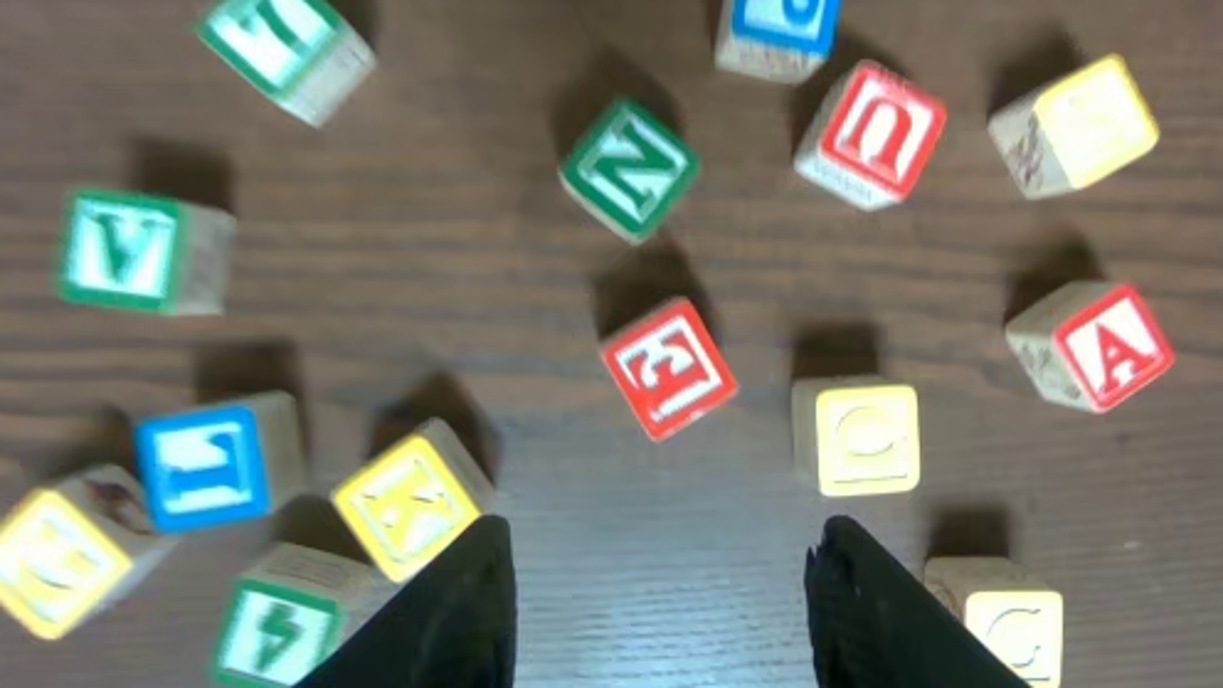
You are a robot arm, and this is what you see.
the green picture block seen at (632, 168) width (real): 0.032 m.
the yellow block seen at (1098, 122) breadth: 0.031 m.
